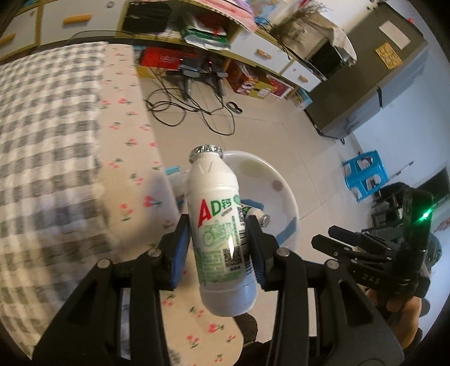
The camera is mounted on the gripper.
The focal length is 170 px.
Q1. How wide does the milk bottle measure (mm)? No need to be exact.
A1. 33 mm

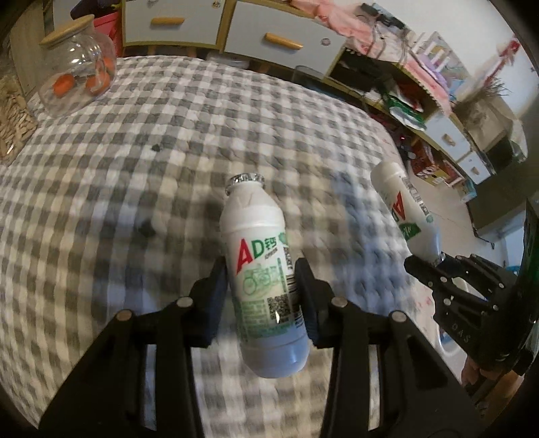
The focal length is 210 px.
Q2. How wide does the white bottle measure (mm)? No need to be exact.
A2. 34 mm

